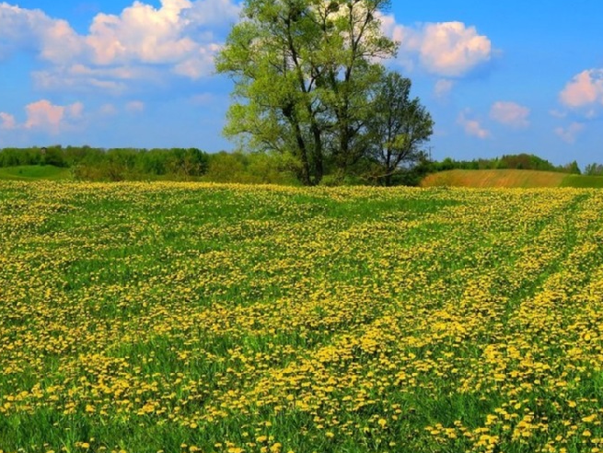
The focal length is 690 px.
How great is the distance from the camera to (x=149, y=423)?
9126 mm

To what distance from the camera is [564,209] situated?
107 feet

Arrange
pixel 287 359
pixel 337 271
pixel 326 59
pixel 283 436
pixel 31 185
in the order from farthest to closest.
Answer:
1. pixel 326 59
2. pixel 31 185
3. pixel 337 271
4. pixel 287 359
5. pixel 283 436

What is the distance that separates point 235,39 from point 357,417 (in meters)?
50.7

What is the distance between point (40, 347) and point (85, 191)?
87.3 feet

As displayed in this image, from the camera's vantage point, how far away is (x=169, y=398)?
10079 mm

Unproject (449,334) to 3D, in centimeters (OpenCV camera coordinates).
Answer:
(263, 192, 1210)

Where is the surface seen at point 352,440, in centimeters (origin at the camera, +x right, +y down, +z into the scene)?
(58, 247, 788)

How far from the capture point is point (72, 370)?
11754 mm

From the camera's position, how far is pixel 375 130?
64450 millimetres

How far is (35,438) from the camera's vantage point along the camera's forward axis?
27.9 feet

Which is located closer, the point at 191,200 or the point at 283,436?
the point at 283,436

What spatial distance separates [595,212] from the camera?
100ft

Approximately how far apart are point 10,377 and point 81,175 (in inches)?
2098

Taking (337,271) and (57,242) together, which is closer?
(337,271)

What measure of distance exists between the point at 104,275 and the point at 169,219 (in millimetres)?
9625

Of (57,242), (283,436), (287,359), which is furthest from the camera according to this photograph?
(57,242)

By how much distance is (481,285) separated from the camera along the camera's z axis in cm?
1629

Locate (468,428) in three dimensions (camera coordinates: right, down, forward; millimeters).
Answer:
(1991, 2414, 8126)

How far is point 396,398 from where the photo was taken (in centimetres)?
933

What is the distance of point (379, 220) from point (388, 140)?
3742cm

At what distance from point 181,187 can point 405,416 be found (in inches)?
1382

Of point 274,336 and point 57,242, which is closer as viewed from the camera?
point 274,336
